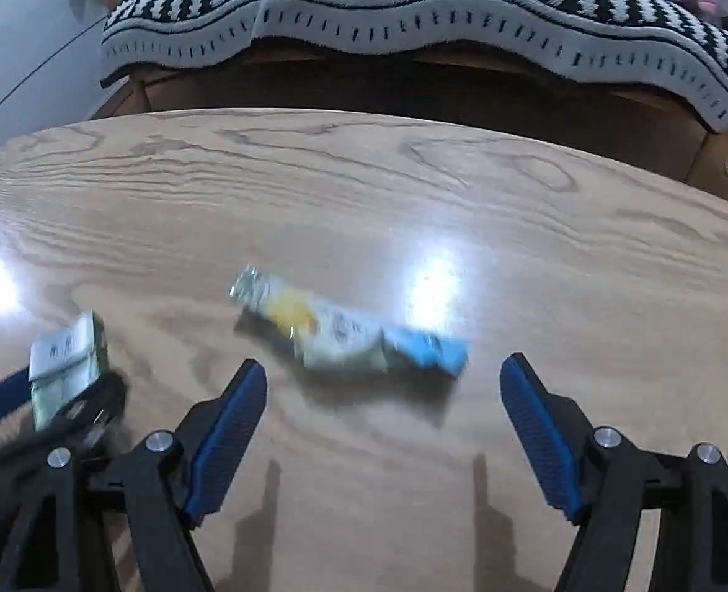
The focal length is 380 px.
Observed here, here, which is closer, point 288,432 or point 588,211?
point 288,432

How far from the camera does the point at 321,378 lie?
6.51 inches

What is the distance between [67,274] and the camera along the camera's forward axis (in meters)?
0.21

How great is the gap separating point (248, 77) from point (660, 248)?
87.8cm

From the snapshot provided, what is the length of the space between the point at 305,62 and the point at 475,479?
0.81 metres

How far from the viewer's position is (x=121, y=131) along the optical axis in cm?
30.3

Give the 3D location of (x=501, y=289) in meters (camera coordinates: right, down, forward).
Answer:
(0.068, -0.003, 0.179)

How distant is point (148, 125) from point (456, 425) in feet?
1.19

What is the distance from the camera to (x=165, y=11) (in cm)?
61.3

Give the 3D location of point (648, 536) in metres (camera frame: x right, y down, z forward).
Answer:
(0.122, 0.111, 0.107)

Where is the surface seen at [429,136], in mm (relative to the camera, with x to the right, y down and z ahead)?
(45, -109, 244)

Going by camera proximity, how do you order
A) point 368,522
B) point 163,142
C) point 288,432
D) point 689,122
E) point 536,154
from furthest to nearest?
point 689,122, point 163,142, point 536,154, point 288,432, point 368,522

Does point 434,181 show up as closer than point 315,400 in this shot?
No

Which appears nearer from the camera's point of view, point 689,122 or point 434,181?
point 434,181

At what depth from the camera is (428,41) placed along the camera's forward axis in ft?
1.93

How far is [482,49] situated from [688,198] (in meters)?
0.54

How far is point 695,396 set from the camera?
135 mm

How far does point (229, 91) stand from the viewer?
0.80m

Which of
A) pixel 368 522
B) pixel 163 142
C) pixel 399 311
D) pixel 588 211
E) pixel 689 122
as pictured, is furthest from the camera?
pixel 689 122

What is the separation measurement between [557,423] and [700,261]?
0.654ft

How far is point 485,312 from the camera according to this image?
0.572 feet

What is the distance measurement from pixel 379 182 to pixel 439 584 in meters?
0.21

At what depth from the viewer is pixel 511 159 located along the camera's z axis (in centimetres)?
22.8
